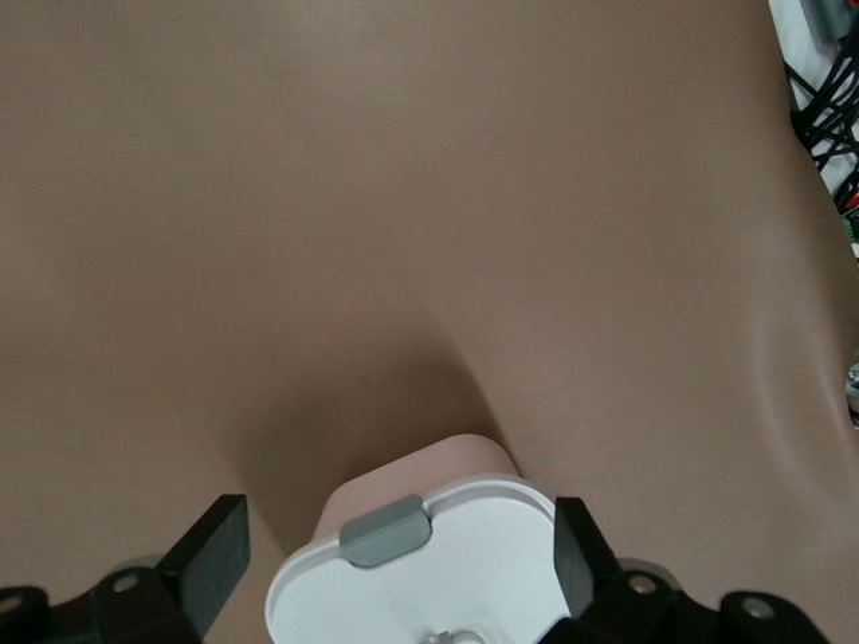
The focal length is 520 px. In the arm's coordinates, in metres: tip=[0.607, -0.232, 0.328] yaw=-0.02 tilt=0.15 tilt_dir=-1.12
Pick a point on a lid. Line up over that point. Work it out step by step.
Lid: pixel (451, 566)
Going straight down, the gripper lands at: (398, 318)
Error right in the image ~ 0.032 m
Error up in the image ~ -0.154 m
Image right, in the arm's axes = (cos(yaw), sin(yaw)) = (cos(-0.02), sin(-0.02)) = (1.000, -0.020)
Image up, in the arm's axes = (-sin(yaw), cos(yaw)) = (0.020, 1.000)
Move = error right * image right + error up * image up = 0.032 * (1.000, -0.020) + (-0.154) * (0.020, 1.000) = (0.029, -0.155) m
Goal = tip + move = (0.607, -0.232) + (0.029, -0.155) = (0.636, -0.387) m
Length of the move = sqrt(0.029**2 + (-0.155)**2) = 0.158 m
Lined up before moving (within 0.02 m)? 0.158 >= 0.02, so no
